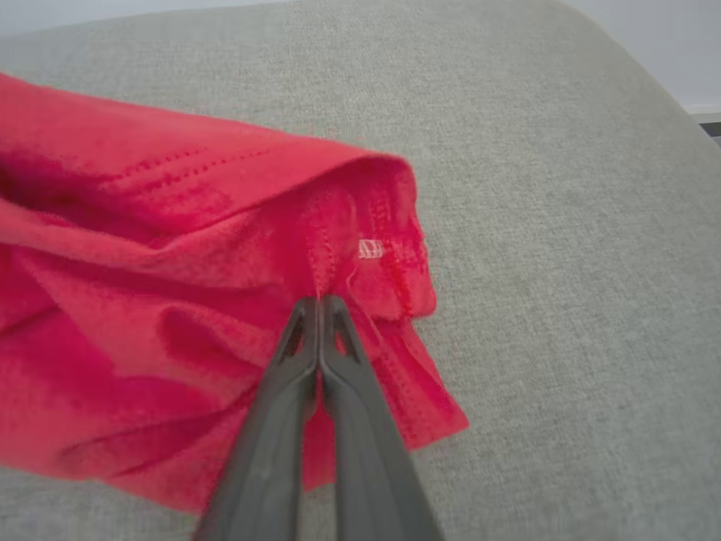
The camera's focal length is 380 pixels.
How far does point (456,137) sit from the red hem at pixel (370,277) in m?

0.102

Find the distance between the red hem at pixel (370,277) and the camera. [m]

0.132

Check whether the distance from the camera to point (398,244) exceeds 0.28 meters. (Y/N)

N

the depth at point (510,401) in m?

0.127

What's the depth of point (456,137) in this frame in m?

0.194

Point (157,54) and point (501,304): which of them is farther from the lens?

point (157,54)

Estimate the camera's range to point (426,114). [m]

0.203

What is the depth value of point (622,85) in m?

0.247

